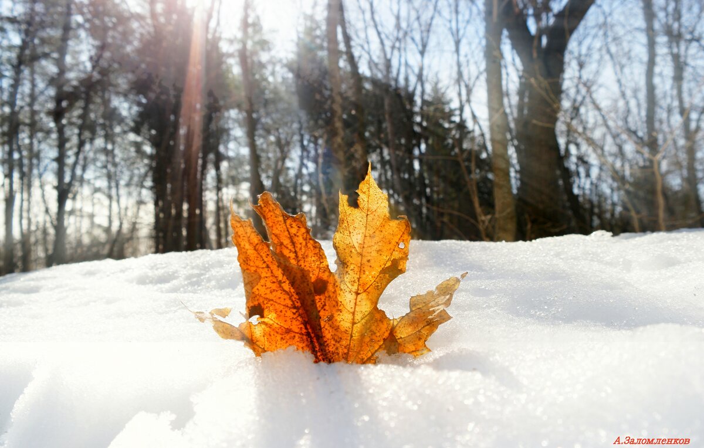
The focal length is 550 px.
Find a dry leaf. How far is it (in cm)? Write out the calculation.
Location: (325, 293)
Edge pixels: (196, 312), (452, 293)
Apparent size = √((452 − 196)² + (312 − 293)²) = 257 px
Actual size ≈ 11.5 cm
Depth = focal length × actual size / apparent size = 550 × 11.5 / 257 = 24.6 cm
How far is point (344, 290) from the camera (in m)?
0.250
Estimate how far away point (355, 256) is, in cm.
25.0
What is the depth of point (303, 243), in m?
0.246
